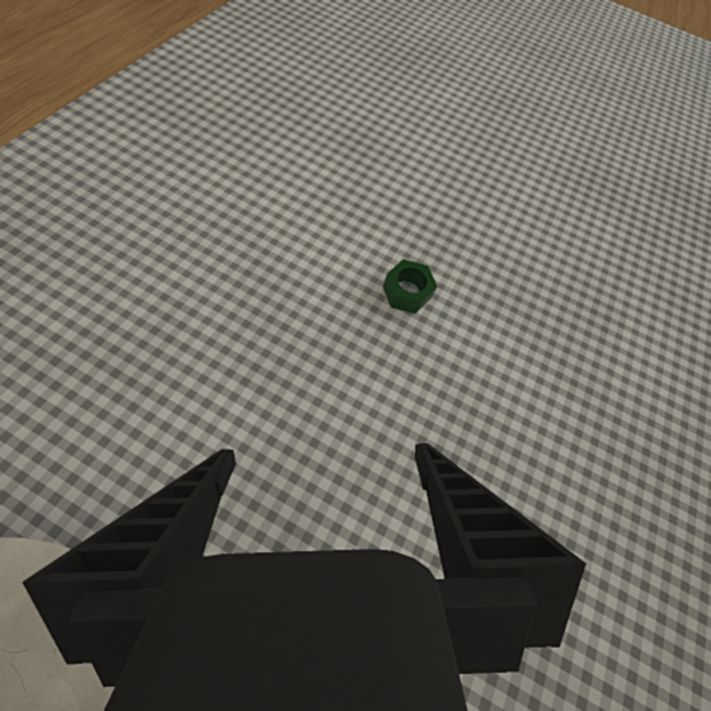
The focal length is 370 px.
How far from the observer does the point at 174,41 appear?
0.291 metres

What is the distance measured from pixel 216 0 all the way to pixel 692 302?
231.3 cm

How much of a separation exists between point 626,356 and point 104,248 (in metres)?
0.309

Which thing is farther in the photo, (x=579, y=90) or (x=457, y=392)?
(x=579, y=90)

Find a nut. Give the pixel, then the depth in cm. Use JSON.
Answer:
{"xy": [413, 277], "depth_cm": 21.9}

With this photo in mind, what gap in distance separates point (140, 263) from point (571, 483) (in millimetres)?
257

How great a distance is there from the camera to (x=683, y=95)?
1.154 feet

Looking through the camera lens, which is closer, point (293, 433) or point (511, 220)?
point (293, 433)

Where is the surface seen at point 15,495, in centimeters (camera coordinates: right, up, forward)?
(-14.2, -5.9, 15.4)

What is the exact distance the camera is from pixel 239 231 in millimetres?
224

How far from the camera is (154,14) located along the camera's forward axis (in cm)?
159.0

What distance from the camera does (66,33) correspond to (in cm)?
146.9

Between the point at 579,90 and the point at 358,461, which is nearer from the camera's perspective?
the point at 358,461

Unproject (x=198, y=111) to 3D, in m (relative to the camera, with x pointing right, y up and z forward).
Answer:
(-0.111, 0.173, 0.262)

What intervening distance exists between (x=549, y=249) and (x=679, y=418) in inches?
4.95

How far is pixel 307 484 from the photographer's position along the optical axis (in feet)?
0.559

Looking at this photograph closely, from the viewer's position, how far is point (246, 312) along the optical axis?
20.2 centimetres

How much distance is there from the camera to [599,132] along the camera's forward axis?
1.020 feet
